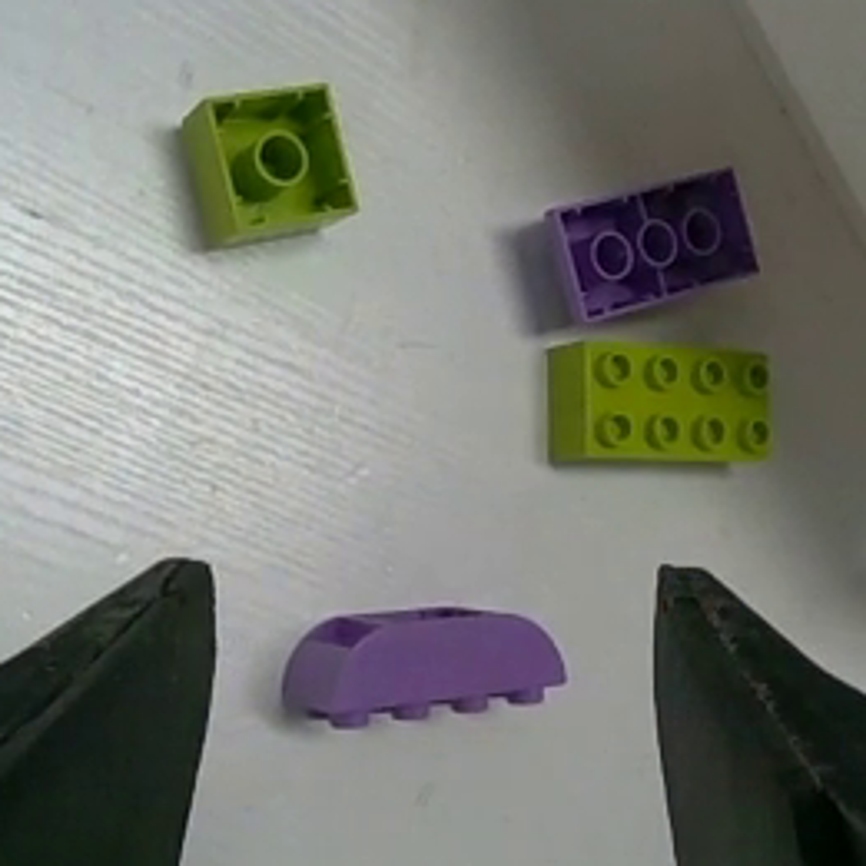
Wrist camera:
Prompt: in the frame, does the lime sloped lego at (622,403) sit left or right of the purple curved lego at (423,658)?
Response: right

Prompt: For the purple brick at (638,250), the stationary target, which direction must the purple curved lego at (423,658) be moved horizontally in the image?
Response: right

Prompt: is a 4.9 cm opening between the fingers wide enough for the lime sloped lego at (622,403)?
Response: yep

Prompt: To reach the purple curved lego at (423,658) in this image, which way should the lime sloped lego at (622,403) go vertically?
Response: down

Prompt: Does the purple brick at (638,250) span more than 6.5 cm in width?
Response: nope

Prompt: To get the purple brick at (638,250) to the purple curved lego at (423,658), which way does it have to go in the frame: down or up?
Response: down

Prompt: Is the purple curved lego at (423,658) narrow enough relative to a 1 cm gripper opening?
Response: nope

